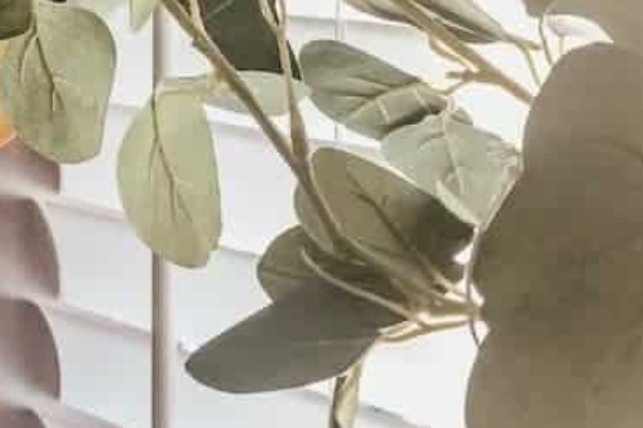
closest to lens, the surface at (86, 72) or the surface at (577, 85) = the surface at (577, 85)
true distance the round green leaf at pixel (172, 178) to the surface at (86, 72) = 56 mm
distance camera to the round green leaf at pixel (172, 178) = 737 mm
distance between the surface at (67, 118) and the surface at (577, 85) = 225 mm
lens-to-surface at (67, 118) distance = 774 mm
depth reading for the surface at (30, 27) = 773 mm
